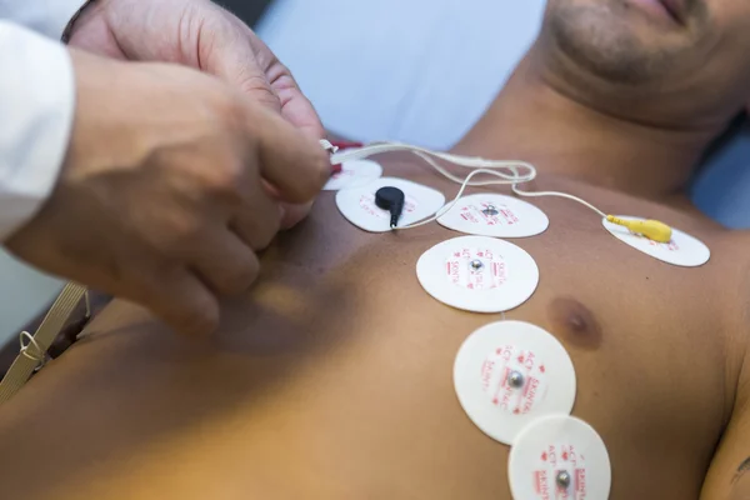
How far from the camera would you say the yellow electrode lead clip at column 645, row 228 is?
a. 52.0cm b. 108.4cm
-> a
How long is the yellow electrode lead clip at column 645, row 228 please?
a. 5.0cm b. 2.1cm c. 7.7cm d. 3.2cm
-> d
